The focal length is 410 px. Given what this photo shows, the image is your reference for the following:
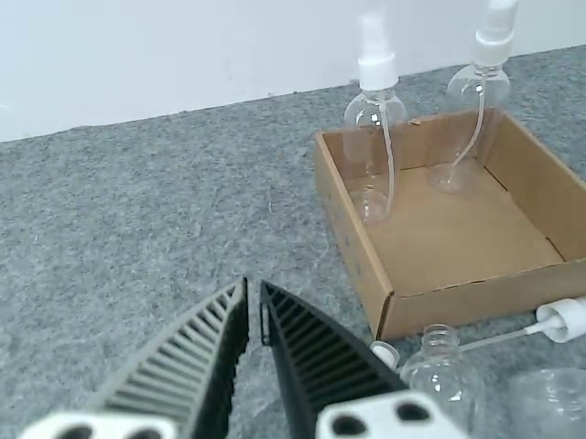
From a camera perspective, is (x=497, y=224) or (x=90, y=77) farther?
(x=90, y=77)

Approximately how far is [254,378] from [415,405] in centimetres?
23.2

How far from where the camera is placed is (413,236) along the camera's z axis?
0.38 meters

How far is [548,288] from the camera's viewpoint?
0.28m

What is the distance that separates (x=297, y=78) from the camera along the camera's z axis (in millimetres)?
597

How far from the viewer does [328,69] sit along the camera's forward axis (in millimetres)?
595

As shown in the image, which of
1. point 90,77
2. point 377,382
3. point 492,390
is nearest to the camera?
point 377,382

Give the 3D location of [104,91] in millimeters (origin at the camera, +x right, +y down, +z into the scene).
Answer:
(-255, -179, 565)

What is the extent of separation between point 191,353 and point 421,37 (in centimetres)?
60.0

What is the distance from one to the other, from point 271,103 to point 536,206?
0.34 m

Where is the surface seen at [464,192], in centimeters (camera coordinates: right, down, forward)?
(17.0, -3.0, 40.6)

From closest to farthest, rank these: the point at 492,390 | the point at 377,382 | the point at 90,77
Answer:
the point at 377,382, the point at 492,390, the point at 90,77

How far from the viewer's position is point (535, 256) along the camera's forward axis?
0.35 m

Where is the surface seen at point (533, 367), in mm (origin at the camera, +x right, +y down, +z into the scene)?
(156, 93, 267)

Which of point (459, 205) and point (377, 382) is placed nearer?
point (377, 382)

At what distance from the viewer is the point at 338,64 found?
591 mm

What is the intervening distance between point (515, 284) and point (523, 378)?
59 millimetres

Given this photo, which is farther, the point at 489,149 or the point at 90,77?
the point at 90,77

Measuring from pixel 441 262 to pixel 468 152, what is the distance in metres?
0.11

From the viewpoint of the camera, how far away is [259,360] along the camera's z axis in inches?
11.94

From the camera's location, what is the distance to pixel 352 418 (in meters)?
0.08

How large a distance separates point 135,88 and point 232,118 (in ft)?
0.48

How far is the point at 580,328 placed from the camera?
263 millimetres
